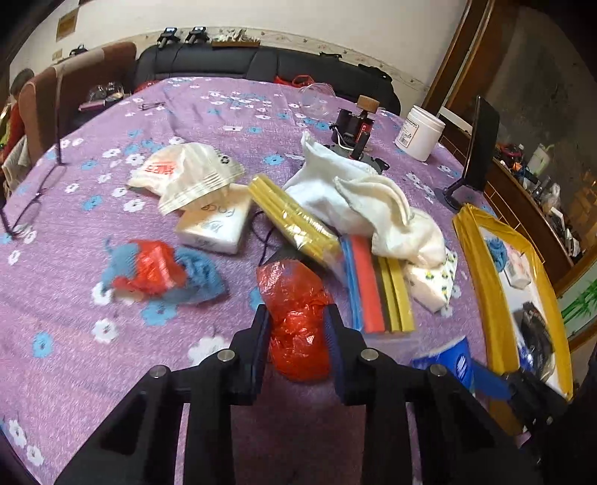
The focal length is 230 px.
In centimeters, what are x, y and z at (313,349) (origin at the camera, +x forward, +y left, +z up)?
(10.4, -0.8, -4.7)

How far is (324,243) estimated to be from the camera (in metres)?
0.136

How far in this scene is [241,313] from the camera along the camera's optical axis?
14.0 centimetres

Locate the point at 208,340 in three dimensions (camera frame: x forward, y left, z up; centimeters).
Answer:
(12.3, 5.3, -5.4)

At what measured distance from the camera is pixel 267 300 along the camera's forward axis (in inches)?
4.35

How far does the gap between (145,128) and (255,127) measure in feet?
0.569

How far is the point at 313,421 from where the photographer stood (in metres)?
0.107

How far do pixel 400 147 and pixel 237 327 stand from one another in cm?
47.7

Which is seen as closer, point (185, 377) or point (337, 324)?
point (185, 377)

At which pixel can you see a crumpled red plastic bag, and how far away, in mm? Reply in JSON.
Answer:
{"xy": [297, 321], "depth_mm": 108}

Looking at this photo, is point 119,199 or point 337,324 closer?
point 337,324

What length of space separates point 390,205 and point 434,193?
0.843 feet

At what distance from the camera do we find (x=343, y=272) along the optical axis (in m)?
0.153

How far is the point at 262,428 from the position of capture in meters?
0.098

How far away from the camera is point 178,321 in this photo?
124 mm

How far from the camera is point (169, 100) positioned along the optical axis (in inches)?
13.27

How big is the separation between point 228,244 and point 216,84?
55.6 centimetres
